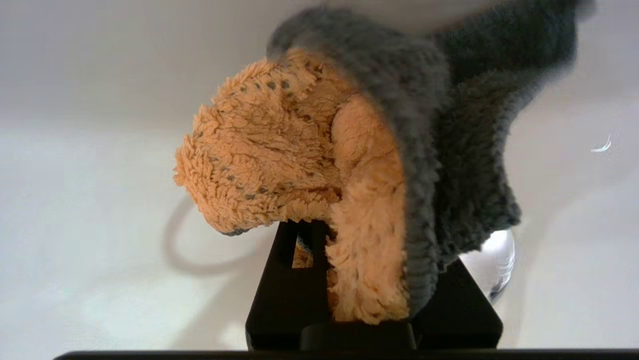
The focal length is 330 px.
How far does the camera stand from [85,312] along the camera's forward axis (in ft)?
0.572

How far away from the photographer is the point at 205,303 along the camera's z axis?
0.180 meters

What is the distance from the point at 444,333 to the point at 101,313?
18.5 cm

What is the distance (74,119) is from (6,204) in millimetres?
60

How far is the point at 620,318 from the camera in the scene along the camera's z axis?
0.605 ft

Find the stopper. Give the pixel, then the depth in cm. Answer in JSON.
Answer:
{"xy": [496, 260], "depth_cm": 18.3}

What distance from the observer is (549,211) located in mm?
184

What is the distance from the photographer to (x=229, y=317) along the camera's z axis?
0.595 feet

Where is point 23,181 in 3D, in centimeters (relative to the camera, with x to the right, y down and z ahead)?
(-15.8, -0.2, 17.0)

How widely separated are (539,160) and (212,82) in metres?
0.185

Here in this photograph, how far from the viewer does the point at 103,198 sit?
17.0 centimetres

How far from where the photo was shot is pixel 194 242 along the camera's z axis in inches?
7.24

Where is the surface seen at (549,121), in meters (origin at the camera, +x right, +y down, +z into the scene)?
(0.130, -0.036, 0.183)

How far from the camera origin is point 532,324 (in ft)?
0.622

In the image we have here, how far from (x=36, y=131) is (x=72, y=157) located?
23 mm

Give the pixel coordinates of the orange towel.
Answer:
(280, 164)
